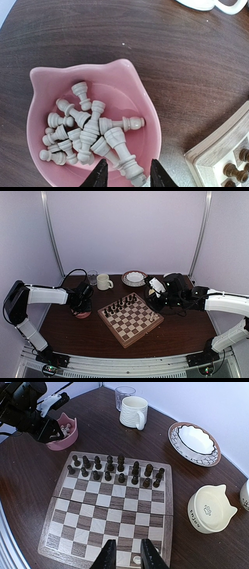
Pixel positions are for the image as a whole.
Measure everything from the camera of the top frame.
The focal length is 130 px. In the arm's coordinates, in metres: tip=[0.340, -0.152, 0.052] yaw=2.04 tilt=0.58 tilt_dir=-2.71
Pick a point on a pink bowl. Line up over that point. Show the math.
Pink bowl: at (149, 117)
Going straight down, the gripper lands at: (129, 162)
Gap right in the picture ≈ 0.017 m
Gap up in the picture ≈ 0.038 m
Picture right, in the arm's axes = (cos(yaw), sin(yaw)) = (cos(2.04), sin(2.04)) = (-0.452, 0.892)
Picture up, in the arm's axes = (-sin(yaw), cos(yaw)) = (-0.892, -0.452)
Move = gap right × picture right + gap up × picture up = 0.017 × (-0.452, 0.892) + 0.038 × (-0.892, -0.452) = (-0.042, -0.002) m
New position = tip + move = (0.340, -0.152) + (-0.042, -0.002) = (0.298, -0.154) m
Length of the move = √((-0.042)² + (-0.002)²) = 0.042 m
Already lined up (within 0.02 m)? 0.042 ≥ 0.02, so no
